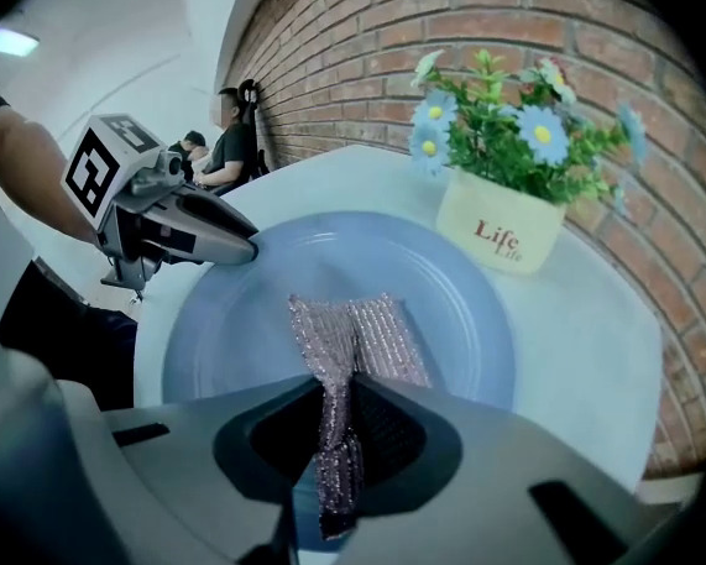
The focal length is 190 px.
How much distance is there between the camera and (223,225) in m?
0.17

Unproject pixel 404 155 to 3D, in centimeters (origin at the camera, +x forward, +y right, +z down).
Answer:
(38.9, 12.5, -30.1)

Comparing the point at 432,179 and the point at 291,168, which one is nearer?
the point at 432,179

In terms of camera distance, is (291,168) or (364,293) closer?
(364,293)

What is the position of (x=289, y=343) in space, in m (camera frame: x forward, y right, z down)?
(0.132, -0.047, 0.046)

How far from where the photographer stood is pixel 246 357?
12.7 cm

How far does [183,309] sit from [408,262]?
210 millimetres

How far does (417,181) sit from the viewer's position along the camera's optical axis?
29.1 centimetres

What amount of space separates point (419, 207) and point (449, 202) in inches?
2.90

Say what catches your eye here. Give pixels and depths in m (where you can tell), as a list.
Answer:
- cream pot (498, 228): 0.132 m
- scrubber (359, 334)

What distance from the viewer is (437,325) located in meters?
0.13

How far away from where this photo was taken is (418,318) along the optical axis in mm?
141

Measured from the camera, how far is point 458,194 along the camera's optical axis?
0.15 meters

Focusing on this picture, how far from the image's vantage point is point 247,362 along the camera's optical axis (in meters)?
0.12

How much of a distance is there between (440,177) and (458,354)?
31.0 cm

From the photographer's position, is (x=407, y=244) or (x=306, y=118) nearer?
(x=407, y=244)

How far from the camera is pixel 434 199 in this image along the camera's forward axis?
0.25 m

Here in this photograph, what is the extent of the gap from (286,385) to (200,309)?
0.12m
